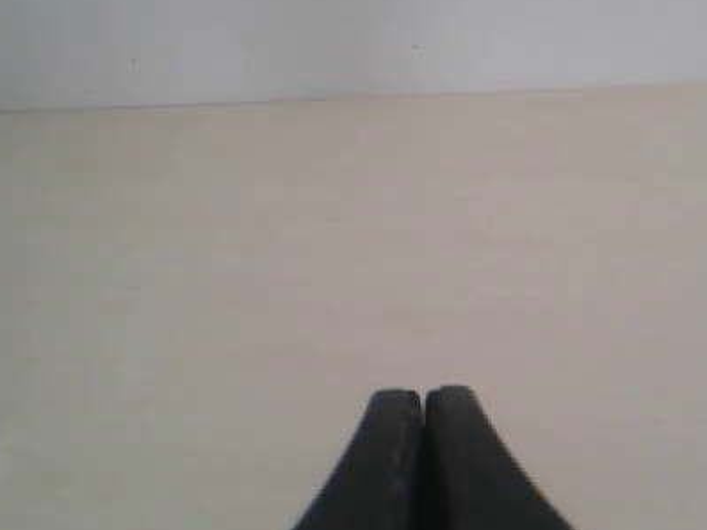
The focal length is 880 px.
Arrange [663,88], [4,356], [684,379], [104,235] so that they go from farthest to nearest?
[663,88] > [104,235] > [4,356] > [684,379]

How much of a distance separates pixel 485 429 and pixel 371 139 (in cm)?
59.2

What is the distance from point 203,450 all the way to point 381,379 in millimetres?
92

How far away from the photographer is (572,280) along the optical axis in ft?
1.618

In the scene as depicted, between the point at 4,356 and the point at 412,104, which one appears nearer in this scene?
the point at 4,356

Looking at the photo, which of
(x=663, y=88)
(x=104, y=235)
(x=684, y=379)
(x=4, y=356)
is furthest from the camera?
(x=663, y=88)

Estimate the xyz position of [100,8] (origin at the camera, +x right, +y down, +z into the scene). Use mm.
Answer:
(-214, -219, 751)

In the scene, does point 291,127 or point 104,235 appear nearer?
point 104,235

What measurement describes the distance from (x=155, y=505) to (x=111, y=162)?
0.368 metres

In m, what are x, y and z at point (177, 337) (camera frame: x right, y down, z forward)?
(-0.097, 0.040, 0.498)

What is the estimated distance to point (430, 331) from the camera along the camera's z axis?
1.555 ft

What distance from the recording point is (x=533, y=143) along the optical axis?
2.102 feet

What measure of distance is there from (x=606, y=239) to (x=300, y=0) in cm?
34.4

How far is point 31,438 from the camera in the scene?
44.5cm

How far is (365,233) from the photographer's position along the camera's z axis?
56.5 centimetres

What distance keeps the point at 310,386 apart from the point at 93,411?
0.109 m

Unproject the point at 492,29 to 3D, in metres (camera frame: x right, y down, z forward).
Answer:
(0.114, -0.194, 0.705)

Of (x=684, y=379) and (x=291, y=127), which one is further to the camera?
(x=291, y=127)

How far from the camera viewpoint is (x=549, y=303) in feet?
1.571

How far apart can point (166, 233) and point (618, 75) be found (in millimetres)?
388

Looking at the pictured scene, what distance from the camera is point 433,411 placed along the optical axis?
4.30 inches

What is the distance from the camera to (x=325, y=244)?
0.561 meters

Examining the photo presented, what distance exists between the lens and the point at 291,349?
0.477m
